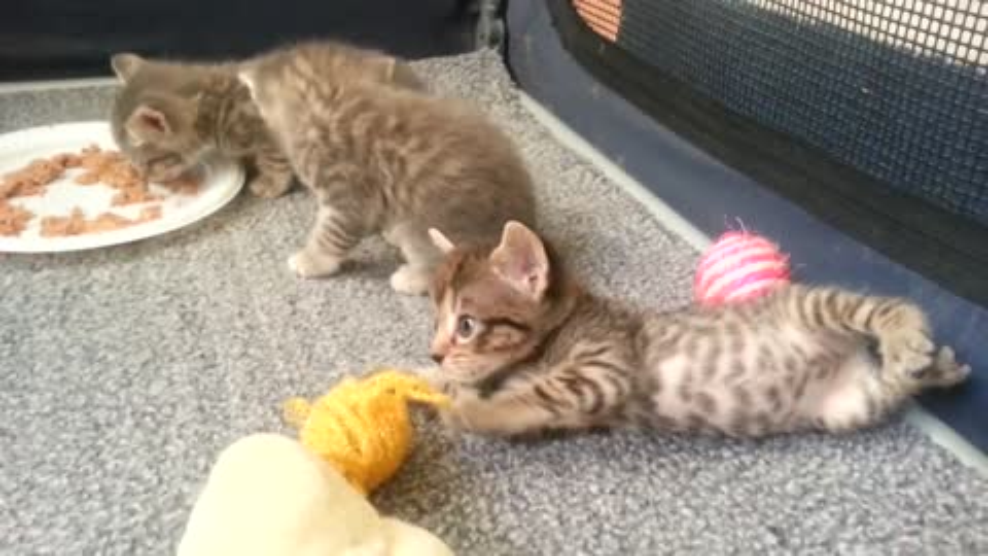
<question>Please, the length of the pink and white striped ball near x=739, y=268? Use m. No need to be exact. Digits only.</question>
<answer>0.05</answer>
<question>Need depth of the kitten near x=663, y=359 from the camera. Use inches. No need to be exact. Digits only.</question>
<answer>26</answer>
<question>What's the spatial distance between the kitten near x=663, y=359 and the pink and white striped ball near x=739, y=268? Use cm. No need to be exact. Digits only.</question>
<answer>8</answer>
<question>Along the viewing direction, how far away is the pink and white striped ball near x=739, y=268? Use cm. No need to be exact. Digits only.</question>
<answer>71</answer>
